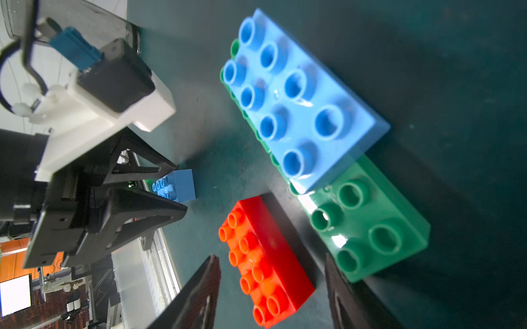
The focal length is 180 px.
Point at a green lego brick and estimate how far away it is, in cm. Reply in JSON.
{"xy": [372, 229], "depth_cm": 6.3}
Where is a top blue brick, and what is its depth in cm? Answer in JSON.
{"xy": [319, 127], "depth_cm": 6.2}
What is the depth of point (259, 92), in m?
0.079
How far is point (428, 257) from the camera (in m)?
0.073
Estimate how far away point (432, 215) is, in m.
0.072
